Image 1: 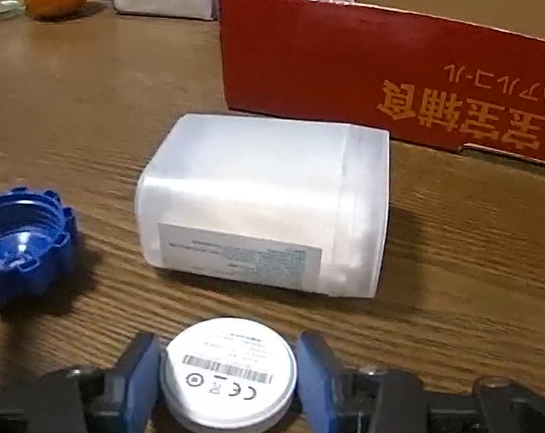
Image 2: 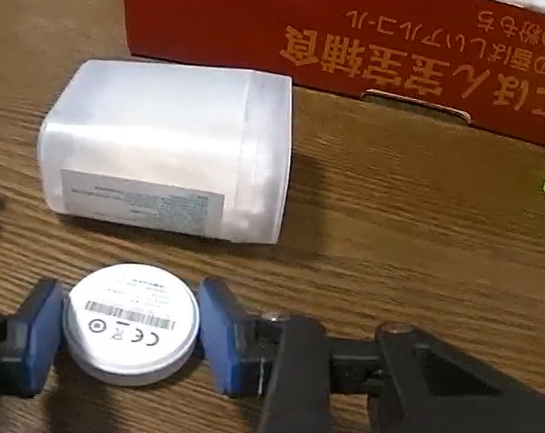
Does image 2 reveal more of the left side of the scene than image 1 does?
no
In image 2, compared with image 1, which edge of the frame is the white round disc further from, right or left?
right
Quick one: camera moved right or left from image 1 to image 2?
right
